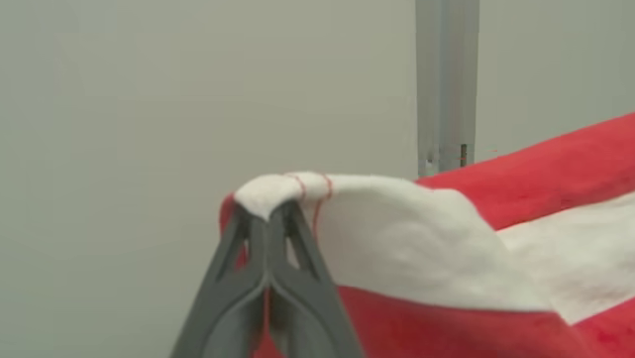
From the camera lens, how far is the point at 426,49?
0.474 m

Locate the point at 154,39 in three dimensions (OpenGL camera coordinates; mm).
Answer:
(-128, 110, -367)

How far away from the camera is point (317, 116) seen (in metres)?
0.449

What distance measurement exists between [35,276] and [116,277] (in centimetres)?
6.9

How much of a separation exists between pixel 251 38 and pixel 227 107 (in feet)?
0.199

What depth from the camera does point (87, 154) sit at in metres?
0.372

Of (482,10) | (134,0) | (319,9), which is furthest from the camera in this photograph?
(482,10)

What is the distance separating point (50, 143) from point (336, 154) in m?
0.254

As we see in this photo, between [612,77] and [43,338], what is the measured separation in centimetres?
65.1

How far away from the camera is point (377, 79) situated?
462 millimetres

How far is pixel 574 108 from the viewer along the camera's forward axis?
1.887 feet

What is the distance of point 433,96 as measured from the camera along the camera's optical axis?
495 mm

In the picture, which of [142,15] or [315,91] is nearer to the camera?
[142,15]

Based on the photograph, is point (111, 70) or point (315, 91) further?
point (315, 91)

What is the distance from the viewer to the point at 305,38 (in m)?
0.420

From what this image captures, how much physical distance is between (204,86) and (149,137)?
2.47 inches

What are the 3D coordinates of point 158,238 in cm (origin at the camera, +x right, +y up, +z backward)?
(-14.3, -5.4, -42.0)

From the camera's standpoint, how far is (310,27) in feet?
1.375

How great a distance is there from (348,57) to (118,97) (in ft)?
0.668

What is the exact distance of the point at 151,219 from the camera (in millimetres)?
412

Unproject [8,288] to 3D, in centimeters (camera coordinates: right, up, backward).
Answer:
(-26.2, -9.4, -37.6)

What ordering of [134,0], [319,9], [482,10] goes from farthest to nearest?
1. [482,10]
2. [319,9]
3. [134,0]

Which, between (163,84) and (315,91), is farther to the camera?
(315,91)
